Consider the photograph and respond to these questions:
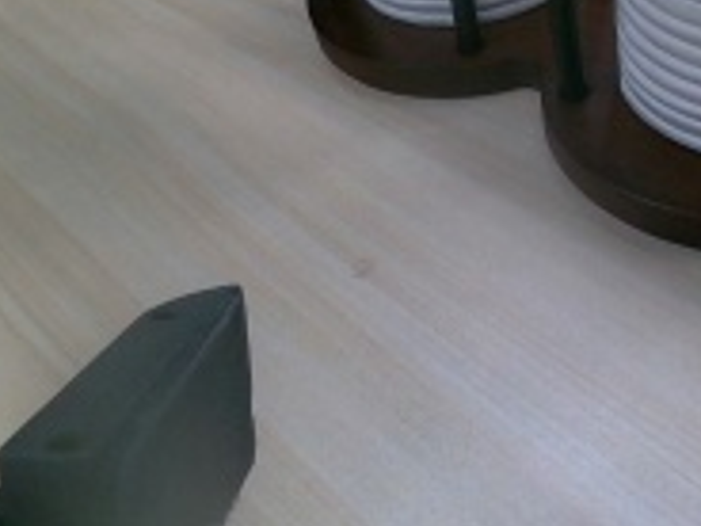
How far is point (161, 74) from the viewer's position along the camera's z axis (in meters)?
0.288

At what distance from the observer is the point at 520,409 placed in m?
0.166

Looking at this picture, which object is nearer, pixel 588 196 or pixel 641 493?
pixel 641 493

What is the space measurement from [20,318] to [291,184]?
3.03 inches

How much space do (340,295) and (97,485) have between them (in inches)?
5.38

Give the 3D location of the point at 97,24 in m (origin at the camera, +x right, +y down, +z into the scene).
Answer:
(-0.091, -0.087, 0.321)

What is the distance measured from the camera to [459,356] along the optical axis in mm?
180

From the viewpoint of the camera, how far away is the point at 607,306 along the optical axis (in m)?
0.177

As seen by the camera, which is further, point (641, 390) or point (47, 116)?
point (47, 116)

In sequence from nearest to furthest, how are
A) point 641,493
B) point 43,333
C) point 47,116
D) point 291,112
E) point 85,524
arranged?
1. point 85,524
2. point 641,493
3. point 43,333
4. point 291,112
5. point 47,116

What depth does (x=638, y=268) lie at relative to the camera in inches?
7.13

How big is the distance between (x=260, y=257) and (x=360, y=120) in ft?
0.178

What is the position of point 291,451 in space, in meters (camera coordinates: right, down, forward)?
(-0.012, 0.040, 0.176)

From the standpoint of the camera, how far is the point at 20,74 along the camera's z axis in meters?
0.311

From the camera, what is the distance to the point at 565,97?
20.7 cm

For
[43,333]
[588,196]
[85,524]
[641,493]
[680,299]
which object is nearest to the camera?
[85,524]

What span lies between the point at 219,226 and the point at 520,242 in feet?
0.269

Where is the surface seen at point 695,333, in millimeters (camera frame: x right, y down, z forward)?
(73, 15, 166)

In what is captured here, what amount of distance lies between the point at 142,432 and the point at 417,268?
134 millimetres

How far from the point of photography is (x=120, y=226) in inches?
9.46

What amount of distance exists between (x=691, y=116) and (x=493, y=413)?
3.16 inches

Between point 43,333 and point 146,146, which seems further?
point 146,146

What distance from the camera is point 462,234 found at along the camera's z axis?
203 mm
